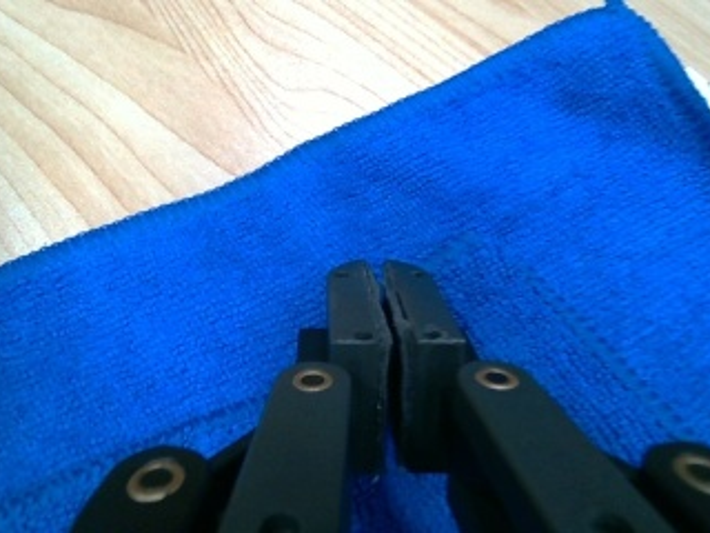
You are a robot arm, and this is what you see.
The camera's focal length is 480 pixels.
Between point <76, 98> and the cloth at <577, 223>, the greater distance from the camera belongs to point <76, 98>.
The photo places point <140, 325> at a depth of 94 mm.
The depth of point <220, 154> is 132 mm.
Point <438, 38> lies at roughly 152 mm from the camera.
